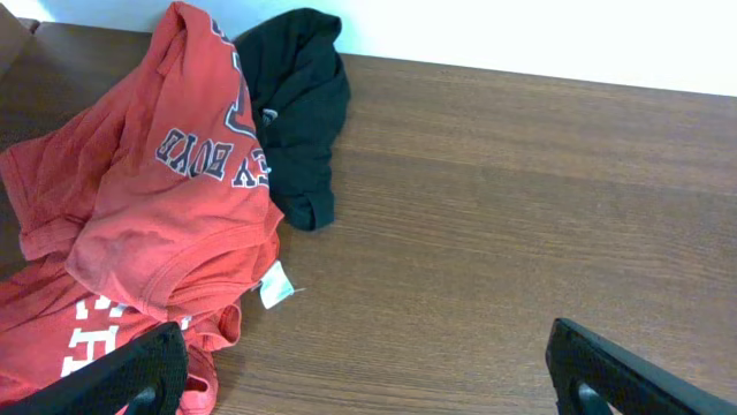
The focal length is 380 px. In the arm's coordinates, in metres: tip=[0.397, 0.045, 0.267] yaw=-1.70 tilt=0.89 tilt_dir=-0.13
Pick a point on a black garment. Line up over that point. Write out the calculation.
Black garment: at (301, 104)
Going straight down, the gripper lands at: (368, 369)
Offset right in the image: about -0.075 m
Offset up in the image: about 0.269 m
Image right, in the arm's axes = (cos(yaw), sin(yaw)) = (cos(-1.70), sin(-1.70)) = (-0.129, -0.992)
Image up, in the arm's axes = (-sin(yaw), cos(yaw)) = (0.992, -0.129)
Move = offset right * image right + offset up * image up = -0.075 * (-0.129, -0.992) + 0.269 * (0.992, -0.129) = (0.277, 0.040) m
Target = tip + move = (0.397, 0.045) + (0.277, 0.040) = (0.674, 0.085) m
Length of the move = sqrt(0.277^2 + 0.040^2) = 0.280 m
Already lined up (within 0.02 m)? 0.280 >= 0.02, so no
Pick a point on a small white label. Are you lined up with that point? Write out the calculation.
Small white label: at (276, 286)
Going straight down, the gripper lands at: (368, 369)
Offset right in the image: about -0.091 m
Offset up in the image: about 0.076 m
Image right, in the arm's axes = (cos(yaw), sin(yaw)) = (cos(-1.70), sin(-1.70)) = (-0.129, -0.992)
Image up, in the arm's axes = (-sin(yaw), cos(yaw)) = (0.992, -0.129)
Move = offset right * image right + offset up * image up = -0.091 * (-0.129, -0.992) + 0.076 * (0.992, -0.129) = (0.087, 0.080) m
Target = tip + move = (0.397, 0.045) + (0.087, 0.080) = (0.484, 0.125) m
Length of the move = sqrt(0.087^2 + 0.080^2) = 0.118 m
Lined up (within 0.02 m)? 0.118 >= 0.02, so no
